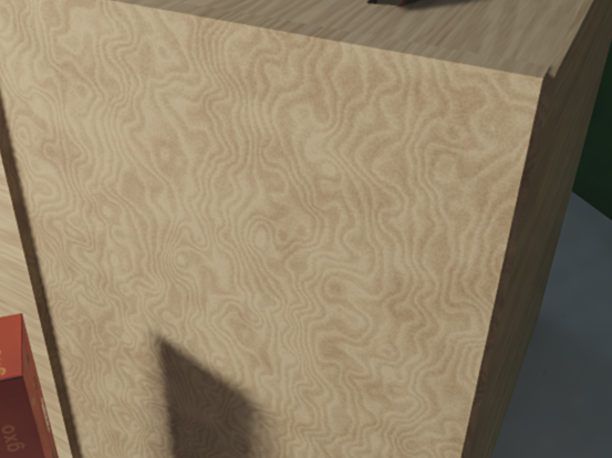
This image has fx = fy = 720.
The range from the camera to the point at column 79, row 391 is 59.0 cm.
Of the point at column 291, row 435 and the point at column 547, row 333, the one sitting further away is the point at column 547, row 333.
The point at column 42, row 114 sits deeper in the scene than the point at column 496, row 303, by 6.7 cm.
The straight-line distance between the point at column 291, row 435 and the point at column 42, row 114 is 26.3 cm.
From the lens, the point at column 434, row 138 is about 32.5 cm away.
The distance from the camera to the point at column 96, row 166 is 43.6 cm.
